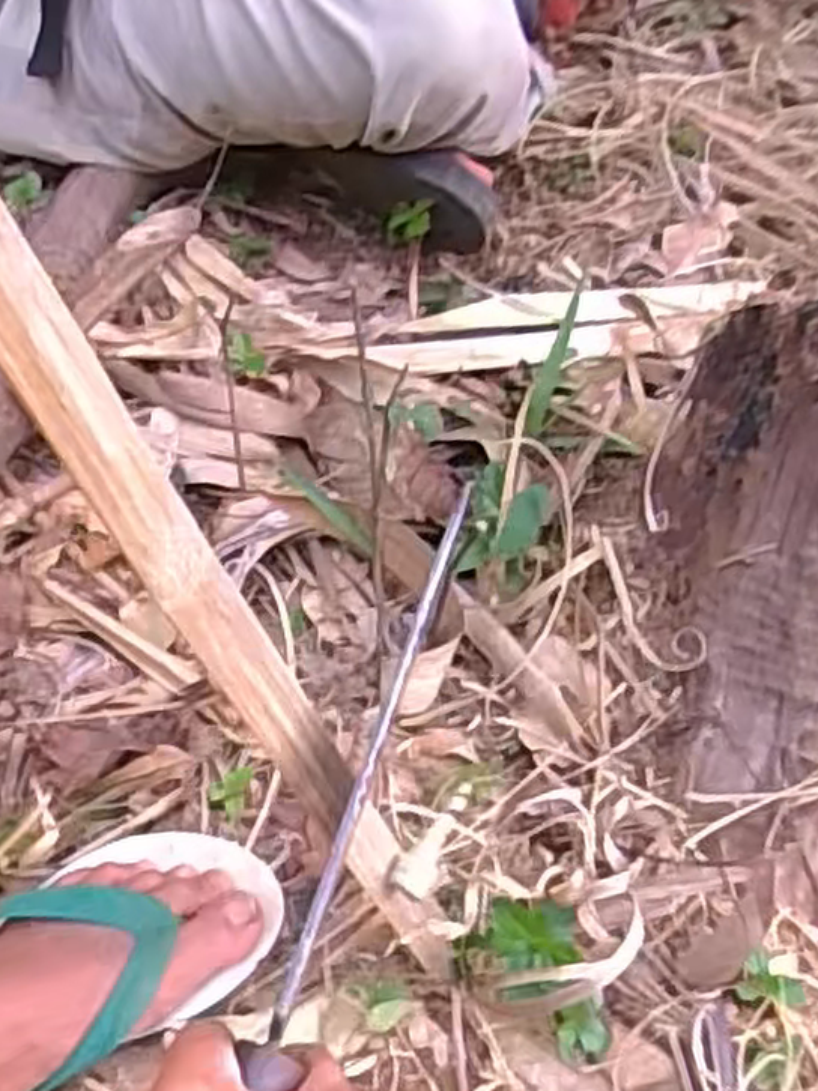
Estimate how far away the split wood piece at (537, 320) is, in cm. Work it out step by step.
Edge pixels: (295, 347), (735, 308)
Real size ≈ 33.7 cm
Size in pixels = √((735 - 295)² + (347 - 308)²) = 442 px
Focal length ≈ 1100 px
Distance from the camera = focal length · real size / size in pixels = 1100 · 33.7 / 442 = 83.9 cm
